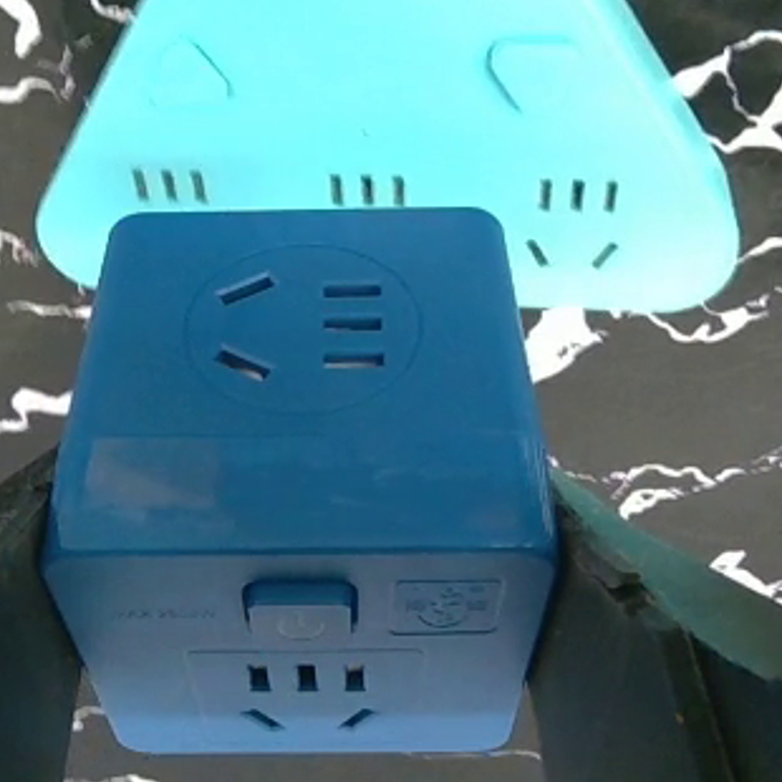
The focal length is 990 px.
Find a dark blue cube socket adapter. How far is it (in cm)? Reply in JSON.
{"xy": [301, 548], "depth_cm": 11.0}
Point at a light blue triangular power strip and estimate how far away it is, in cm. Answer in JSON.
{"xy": [384, 18], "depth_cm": 17.5}
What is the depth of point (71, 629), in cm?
12.3
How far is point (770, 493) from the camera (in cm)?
26.3
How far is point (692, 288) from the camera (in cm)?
20.3
